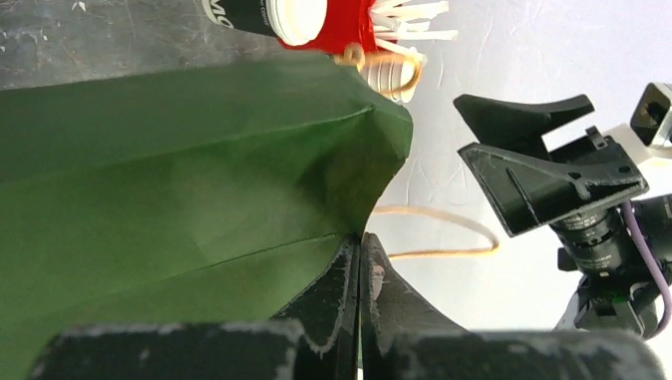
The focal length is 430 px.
The spot at x=231, y=238 appears at a camera distance of 18 centimeters.
The spot at x=58, y=210 is at a depth of 18 centimeters.
The spot at x=15, y=251 appears at a camera distance of 18 centimeters.
The spot at x=15, y=279 lies at roughly 18 centimeters from the camera.
As far as I can tell, the spot at x=516, y=21 is 78 centimeters from the camera.
